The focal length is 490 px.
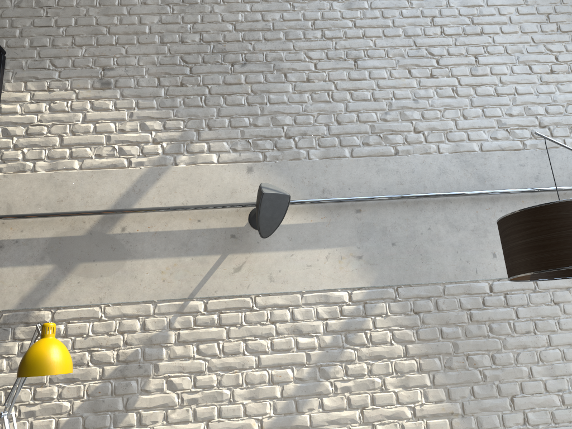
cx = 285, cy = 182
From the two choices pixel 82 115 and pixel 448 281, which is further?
pixel 82 115

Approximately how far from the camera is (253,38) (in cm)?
325

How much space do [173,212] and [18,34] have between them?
1.59m

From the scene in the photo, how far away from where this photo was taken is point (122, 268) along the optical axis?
9.03ft

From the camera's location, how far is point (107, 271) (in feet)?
9.01

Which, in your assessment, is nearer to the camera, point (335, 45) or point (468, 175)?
point (468, 175)

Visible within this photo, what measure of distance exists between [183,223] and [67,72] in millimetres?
1242

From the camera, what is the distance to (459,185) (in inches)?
119

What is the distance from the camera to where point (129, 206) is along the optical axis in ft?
9.40

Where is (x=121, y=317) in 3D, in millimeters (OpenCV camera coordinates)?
(-892, 730, 2681)

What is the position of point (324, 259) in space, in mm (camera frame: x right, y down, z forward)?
(219, 441, 2828)

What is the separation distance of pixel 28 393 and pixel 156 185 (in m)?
1.26

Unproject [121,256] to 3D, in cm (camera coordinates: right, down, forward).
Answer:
(-92, 41, 278)

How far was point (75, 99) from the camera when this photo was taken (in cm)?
307

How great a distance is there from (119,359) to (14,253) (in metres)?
0.84

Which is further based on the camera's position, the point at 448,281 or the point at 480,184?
the point at 480,184

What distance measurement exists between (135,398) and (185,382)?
26 centimetres

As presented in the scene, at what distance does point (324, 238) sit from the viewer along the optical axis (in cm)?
287

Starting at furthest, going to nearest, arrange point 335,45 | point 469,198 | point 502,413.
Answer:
point 335,45 > point 469,198 > point 502,413

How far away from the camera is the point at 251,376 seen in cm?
262

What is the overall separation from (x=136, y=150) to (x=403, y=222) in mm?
1656

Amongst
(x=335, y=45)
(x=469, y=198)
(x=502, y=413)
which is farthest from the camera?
(x=335, y=45)

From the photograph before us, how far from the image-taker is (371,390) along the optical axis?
263 cm
